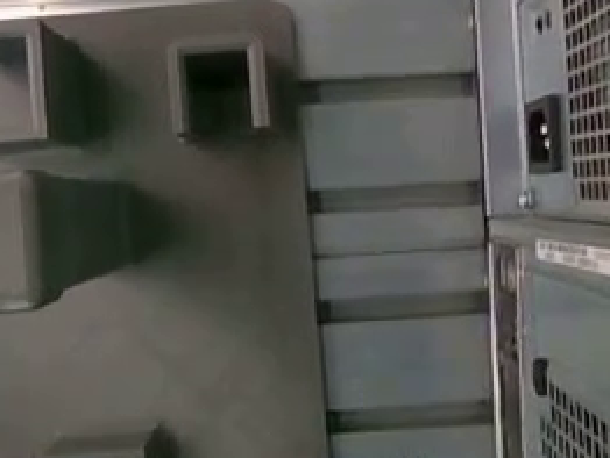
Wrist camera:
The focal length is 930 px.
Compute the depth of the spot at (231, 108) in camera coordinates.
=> The camera is 31.6 centimetres from the spot at (231, 108).
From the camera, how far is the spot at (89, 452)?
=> The spot at (89, 452) sits about 30.9 centimetres away.
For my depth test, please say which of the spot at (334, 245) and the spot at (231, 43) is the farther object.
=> That's the spot at (334, 245).
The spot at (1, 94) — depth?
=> Roughly 32.3 centimetres.
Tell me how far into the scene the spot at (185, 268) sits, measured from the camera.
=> Its depth is about 32.8 centimetres.
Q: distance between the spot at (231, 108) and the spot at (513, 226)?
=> Just about 10.3 centimetres.
